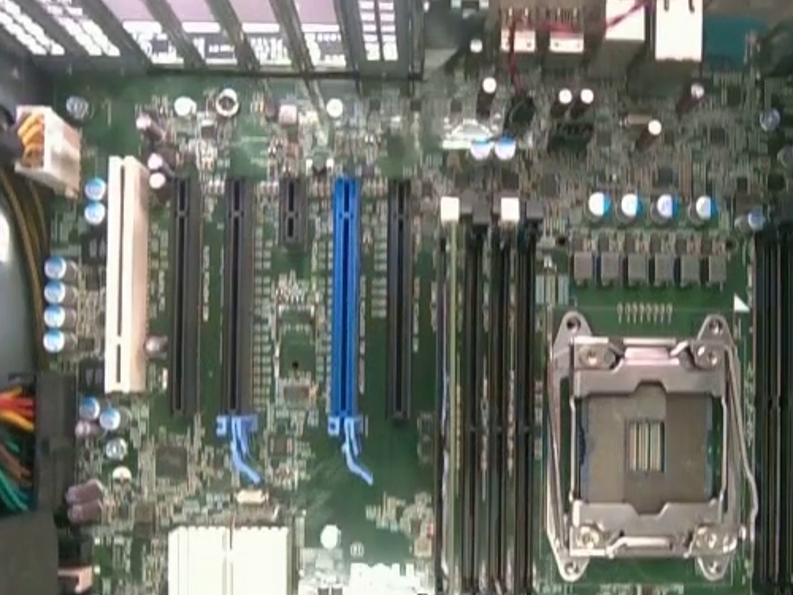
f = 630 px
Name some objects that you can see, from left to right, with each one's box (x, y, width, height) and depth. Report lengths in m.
cylindrical capacitor: [41, 330, 35, 24], 0.232 m
cylindrical capacitor: [43, 305, 33, 25], 0.232 m
cylindrical capacitor: [43, 279, 35, 26], 0.233 m
cylindrical capacitor: [43, 255, 36, 27], 0.233 m
cylindrical capacitor: [78, 397, 24, 25], 0.233 m
white PCI slot: [105, 157, 44, 236], 0.227 m
black PCIe slot: [168, 176, 35, 240], 0.237 m
black PCIe slot: [220, 178, 35, 236], 0.239 m
blue PCIe slot: [327, 176, 46, 310], 0.230 m
black PCIe slot: [387, 179, 27, 243], 0.241 m
cylindrical capacitor: [476, 76, 22, 41], 0.236 m
cylindrical capacitor: [550, 87, 24, 32], 0.234 m
cylindrical capacitor: [587, 190, 24, 32], 0.237 m
cylindrical capacitor: [617, 194, 24, 30], 0.238 m
cylindrical capacitor: [636, 119, 27, 32], 0.235 m
cylindrical capacitor: [650, 194, 26, 30], 0.238 m
cylindrical capacitor: [676, 81, 30, 35], 0.235 m
cylindrical capacitor: [688, 195, 27, 30], 0.238 m

